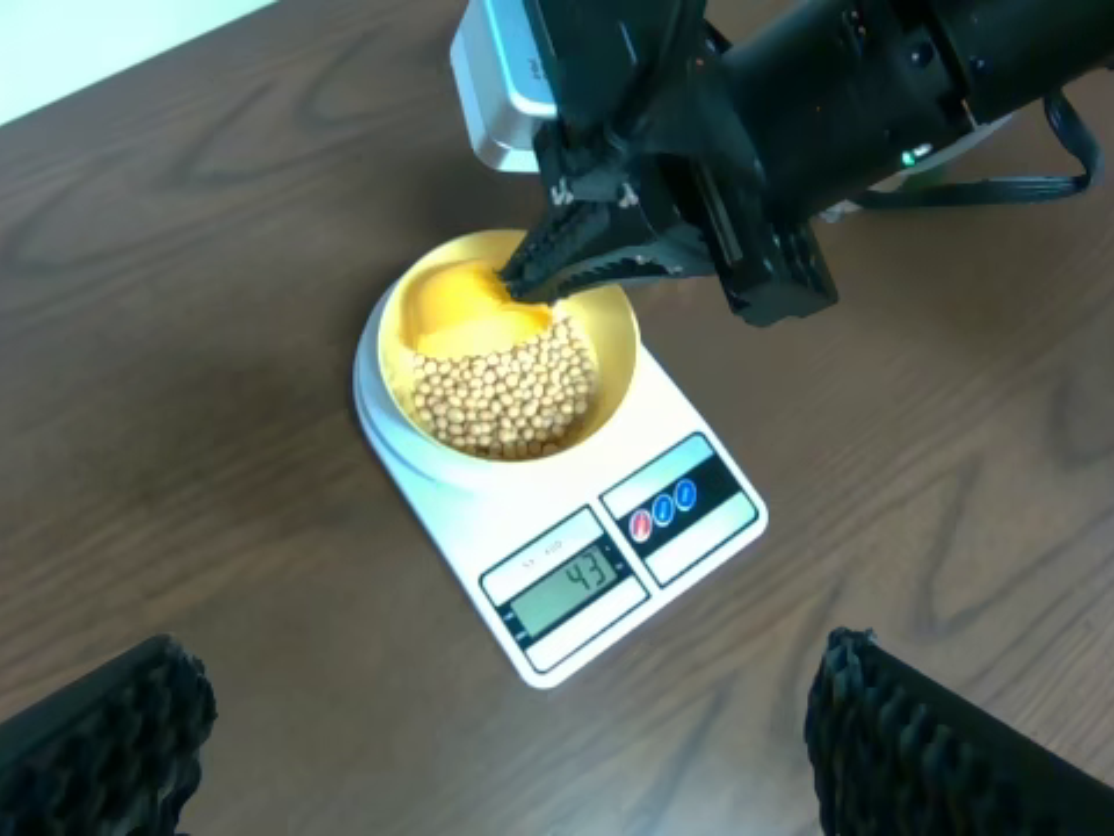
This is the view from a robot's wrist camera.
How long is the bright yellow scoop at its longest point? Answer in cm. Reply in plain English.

6.3 centimeters, roughly.

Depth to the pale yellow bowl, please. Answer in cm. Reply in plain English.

About 37.1 centimeters.

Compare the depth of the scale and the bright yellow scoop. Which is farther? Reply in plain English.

The scale is further away.

